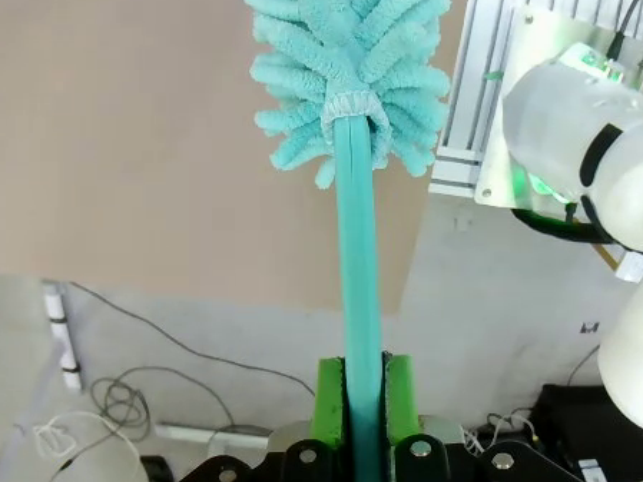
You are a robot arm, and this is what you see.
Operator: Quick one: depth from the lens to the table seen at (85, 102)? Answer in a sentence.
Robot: The distance from the camera to the table seen at (85, 102) is 41.0 centimeters.
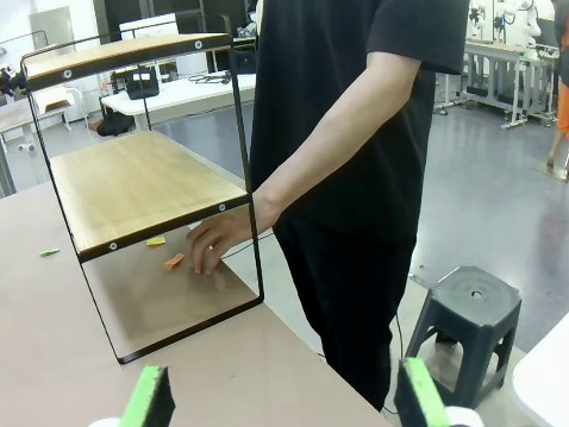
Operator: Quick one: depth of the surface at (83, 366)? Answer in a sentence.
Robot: The distance from the camera to the surface at (83, 366) is 47.1 centimeters.
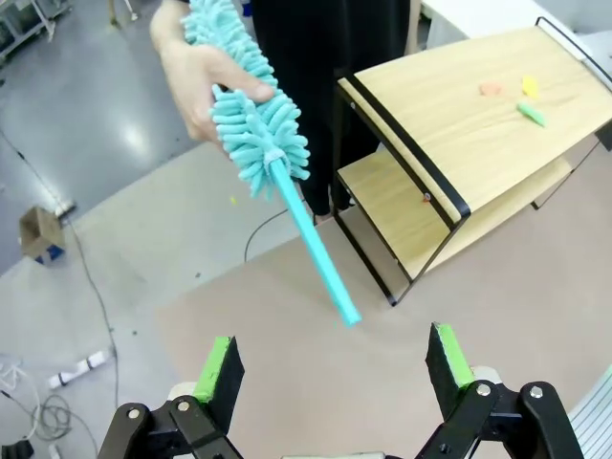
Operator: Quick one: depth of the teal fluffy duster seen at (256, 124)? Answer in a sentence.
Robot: The distance from the camera to the teal fluffy duster seen at (256, 124) is 27.3 centimeters.
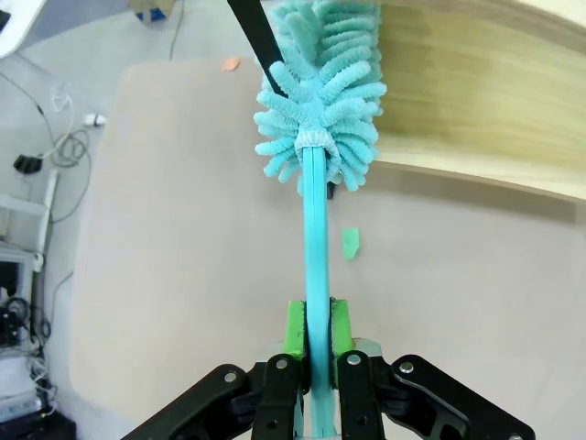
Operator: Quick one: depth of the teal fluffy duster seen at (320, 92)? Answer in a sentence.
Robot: The distance from the camera to the teal fluffy duster seen at (320, 92) is 13.8 centimeters.
